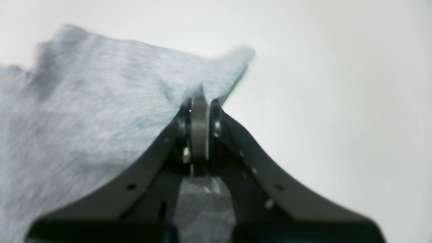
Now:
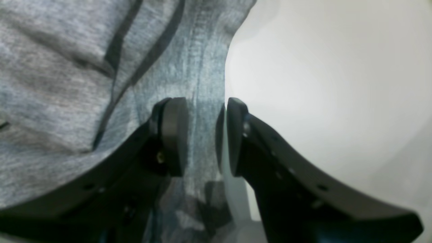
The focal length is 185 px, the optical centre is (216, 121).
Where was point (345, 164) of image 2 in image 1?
out of view
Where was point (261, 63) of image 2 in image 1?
out of view
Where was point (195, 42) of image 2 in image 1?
out of view
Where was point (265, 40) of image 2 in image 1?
out of view
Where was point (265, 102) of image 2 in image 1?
out of view
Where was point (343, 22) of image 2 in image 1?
out of view
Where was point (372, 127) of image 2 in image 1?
out of view
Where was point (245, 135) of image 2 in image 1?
on the gripper
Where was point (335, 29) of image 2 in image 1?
out of view
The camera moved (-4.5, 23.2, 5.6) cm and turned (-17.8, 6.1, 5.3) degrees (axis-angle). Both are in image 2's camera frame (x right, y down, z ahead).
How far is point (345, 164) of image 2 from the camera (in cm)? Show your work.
In image 1: out of view, so can't triangulate
Depth by eye: about 15.2 cm
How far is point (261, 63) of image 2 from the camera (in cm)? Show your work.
In image 1: out of view, so can't triangulate
Depth by eye: about 12.6 cm
